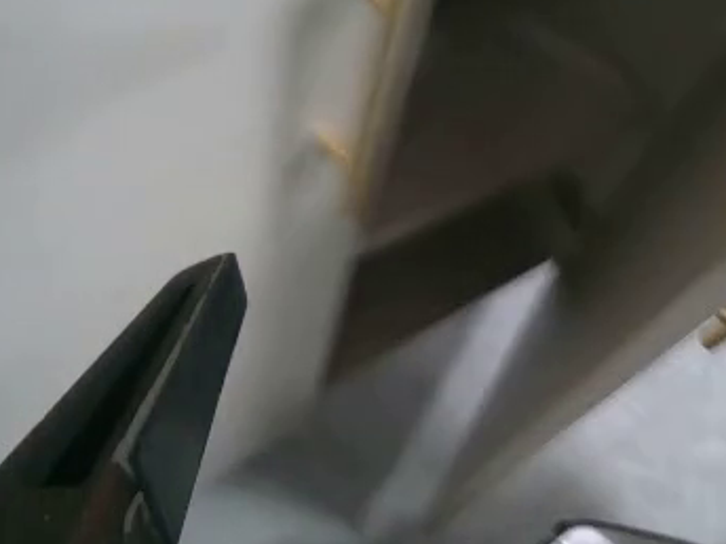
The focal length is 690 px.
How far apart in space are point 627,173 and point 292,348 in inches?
15.67

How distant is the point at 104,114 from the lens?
0.688ft

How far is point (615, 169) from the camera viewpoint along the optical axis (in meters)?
0.714

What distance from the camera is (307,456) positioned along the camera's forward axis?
0.822 m

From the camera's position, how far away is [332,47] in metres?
0.245

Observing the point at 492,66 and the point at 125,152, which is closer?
the point at 125,152

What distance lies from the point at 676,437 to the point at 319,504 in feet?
1.658

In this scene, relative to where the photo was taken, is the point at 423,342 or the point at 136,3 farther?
the point at 423,342

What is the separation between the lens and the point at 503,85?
62.8 cm

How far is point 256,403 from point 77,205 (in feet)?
1.245

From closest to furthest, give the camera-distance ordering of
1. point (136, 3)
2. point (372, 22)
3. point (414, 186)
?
1. point (136, 3)
2. point (372, 22)
3. point (414, 186)

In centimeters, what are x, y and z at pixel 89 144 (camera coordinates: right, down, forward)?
(-8.0, -3.8, 21.6)

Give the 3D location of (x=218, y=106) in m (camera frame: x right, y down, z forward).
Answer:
(-0.047, -0.055, 0.237)

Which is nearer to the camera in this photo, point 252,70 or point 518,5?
point 252,70

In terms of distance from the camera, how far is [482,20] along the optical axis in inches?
26.28

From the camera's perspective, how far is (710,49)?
0.574m

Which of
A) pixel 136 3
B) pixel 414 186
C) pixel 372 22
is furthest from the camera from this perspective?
pixel 414 186

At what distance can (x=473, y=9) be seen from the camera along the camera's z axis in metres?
0.674

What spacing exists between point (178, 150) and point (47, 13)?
75 millimetres

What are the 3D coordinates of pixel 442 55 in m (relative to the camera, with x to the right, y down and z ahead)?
(0.074, -0.197, 0.633)

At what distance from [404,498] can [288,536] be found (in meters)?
0.141

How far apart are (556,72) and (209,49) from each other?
510 mm

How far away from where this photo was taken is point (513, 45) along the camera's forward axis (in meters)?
0.659
